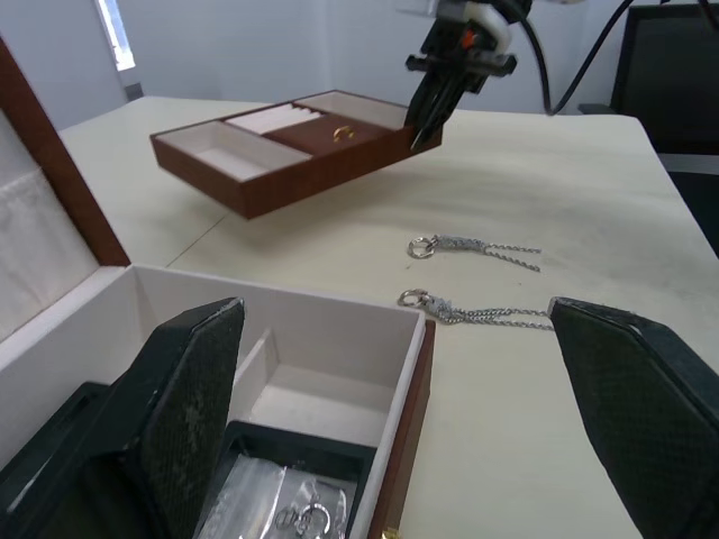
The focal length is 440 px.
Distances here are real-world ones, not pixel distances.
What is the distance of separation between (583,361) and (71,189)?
24.6cm

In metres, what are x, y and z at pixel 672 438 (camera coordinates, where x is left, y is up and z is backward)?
(-0.045, -0.025, -0.063)

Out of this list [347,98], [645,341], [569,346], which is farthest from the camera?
[347,98]

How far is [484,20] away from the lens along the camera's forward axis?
0.319 m

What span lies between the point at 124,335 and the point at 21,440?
0.208 ft

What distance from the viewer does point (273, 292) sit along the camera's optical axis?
214 millimetres

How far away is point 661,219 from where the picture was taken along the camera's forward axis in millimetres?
360

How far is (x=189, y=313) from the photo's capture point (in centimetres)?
8.3

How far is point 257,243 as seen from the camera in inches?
14.19

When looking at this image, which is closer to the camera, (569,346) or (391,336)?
(569,346)

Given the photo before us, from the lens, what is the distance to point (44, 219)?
0.708 ft

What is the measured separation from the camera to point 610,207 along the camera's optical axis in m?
0.384

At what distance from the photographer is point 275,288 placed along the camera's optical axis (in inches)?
8.40

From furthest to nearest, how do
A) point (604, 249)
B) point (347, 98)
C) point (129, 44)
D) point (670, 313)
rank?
point (129, 44)
point (347, 98)
point (604, 249)
point (670, 313)

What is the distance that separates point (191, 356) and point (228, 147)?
0.380 m

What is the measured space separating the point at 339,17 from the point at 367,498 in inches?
33.52

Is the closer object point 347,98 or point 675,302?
point 675,302

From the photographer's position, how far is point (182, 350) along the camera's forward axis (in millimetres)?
69

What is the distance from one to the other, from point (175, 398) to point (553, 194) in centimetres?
40.9

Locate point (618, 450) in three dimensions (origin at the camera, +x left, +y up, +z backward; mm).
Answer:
(-45, -31, -76)

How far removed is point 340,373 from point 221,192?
0.545ft

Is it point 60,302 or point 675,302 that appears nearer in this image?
point 60,302

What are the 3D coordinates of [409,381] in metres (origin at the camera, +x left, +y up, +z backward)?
(-0.019, -0.043, -0.169)
